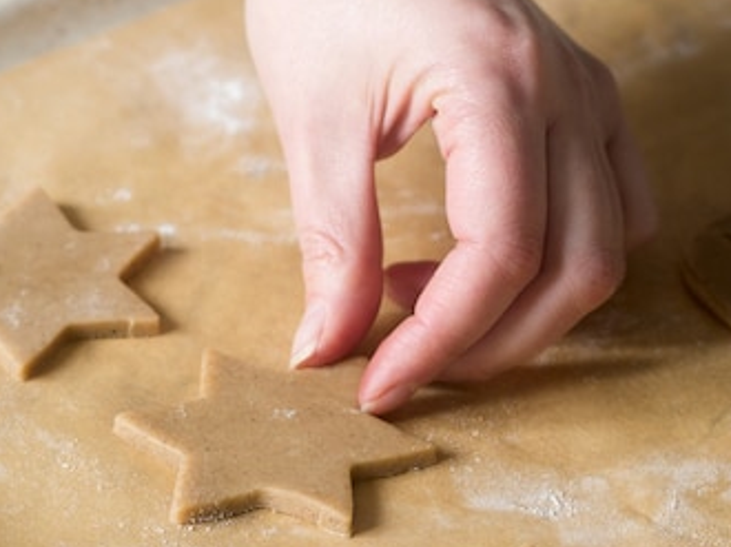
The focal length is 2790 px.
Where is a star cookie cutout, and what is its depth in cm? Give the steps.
Location: (273, 444)
Edges: (116, 430), (435, 450)
Size in pixels = sqrt((435 - 116)^2 + (450 - 430)^2) = 320 px
Real size: about 7.2 cm
Depth = focal length * real size / size in pixels = 2790 * 7.2 / 320 = 62.8 cm
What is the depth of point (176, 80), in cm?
74.6
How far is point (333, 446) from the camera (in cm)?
62.9
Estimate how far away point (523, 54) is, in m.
0.648
